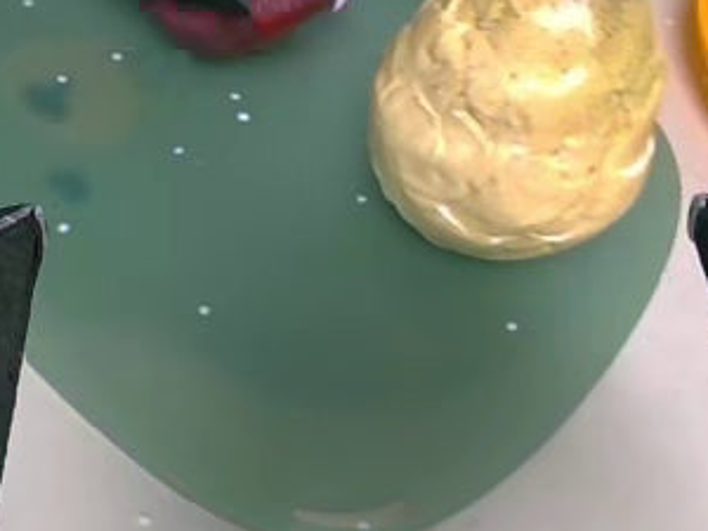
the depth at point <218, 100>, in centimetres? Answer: Close to 27.3 centimetres.
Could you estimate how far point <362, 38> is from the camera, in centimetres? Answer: Its depth is about 30.1 centimetres.
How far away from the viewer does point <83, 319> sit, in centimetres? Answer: Roughly 22.7 centimetres from the viewpoint.
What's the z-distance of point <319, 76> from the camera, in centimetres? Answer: The depth is 28.8 centimetres.
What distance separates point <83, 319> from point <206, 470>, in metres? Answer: That's roughly 0.048 metres.
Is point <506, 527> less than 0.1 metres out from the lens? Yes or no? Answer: No
